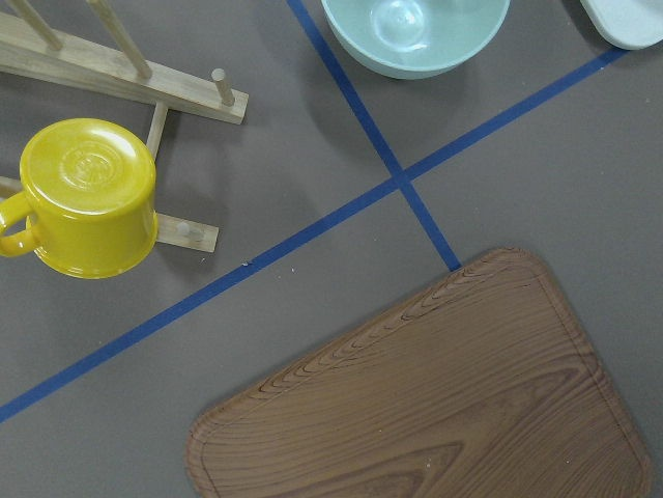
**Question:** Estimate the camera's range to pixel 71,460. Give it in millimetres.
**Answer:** 338 mm.

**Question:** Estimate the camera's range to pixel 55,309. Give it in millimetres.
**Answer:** 345 mm.

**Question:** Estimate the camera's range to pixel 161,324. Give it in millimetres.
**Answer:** 349 mm.

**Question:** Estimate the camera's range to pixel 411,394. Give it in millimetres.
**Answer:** 343 mm.

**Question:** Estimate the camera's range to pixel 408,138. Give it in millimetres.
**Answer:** 372 mm.

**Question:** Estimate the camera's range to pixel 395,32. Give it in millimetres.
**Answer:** 364 mm.

